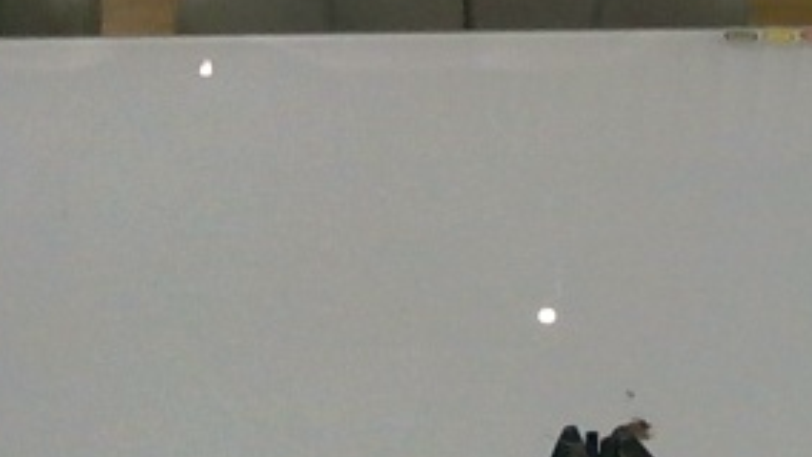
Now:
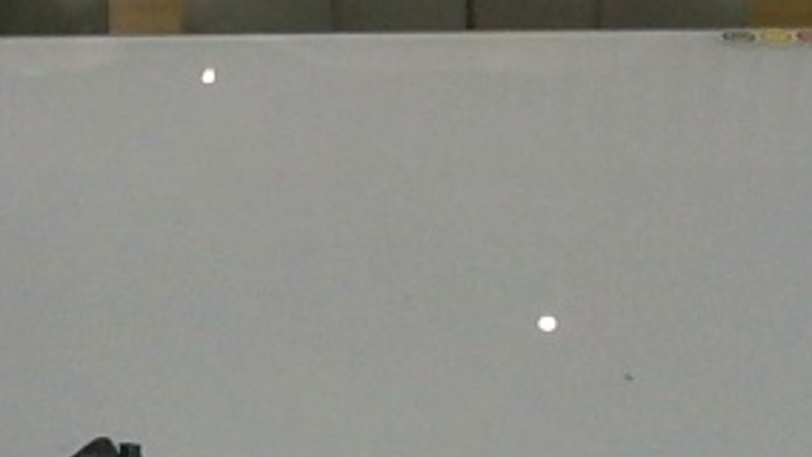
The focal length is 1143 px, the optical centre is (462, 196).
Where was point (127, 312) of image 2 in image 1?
[116, 326]
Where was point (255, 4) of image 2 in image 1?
[250, 3]
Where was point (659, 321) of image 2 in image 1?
[661, 333]
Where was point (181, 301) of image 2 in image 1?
[172, 314]
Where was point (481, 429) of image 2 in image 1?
[479, 448]
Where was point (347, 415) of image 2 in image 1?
[341, 434]
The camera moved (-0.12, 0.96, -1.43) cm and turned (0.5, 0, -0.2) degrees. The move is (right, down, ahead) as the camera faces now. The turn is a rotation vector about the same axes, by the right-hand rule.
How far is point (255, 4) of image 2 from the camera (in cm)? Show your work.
Match in image 1: (250, 3)
Lens distortion: small
Without the rotation = (250, 3) rotated by (-0.5, 0, 0.2) degrees = (251, 13)
Shift in y = 13 - 4 = 9 px, too small to triangulate
Depth ~ 95.4 cm
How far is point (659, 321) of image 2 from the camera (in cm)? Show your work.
Match in image 1: (661, 333)
Lens distortion: small
Without the rotation = (661, 333) rotated by (-0.5, 0, 0.2) degrees = (661, 344)
Shift in y = 344 - 321 = 23 px
Pixels from centre = 344 - 196 = 148 px
Depth = (focal length * move down - pixels from centre * move ahead) / shift = (1143 * 0.96 - 148 * (-1.43)) / 23 = (1097.28 - (-211.64)) / 23 = 1308.92 / 23 = 56.9 cm
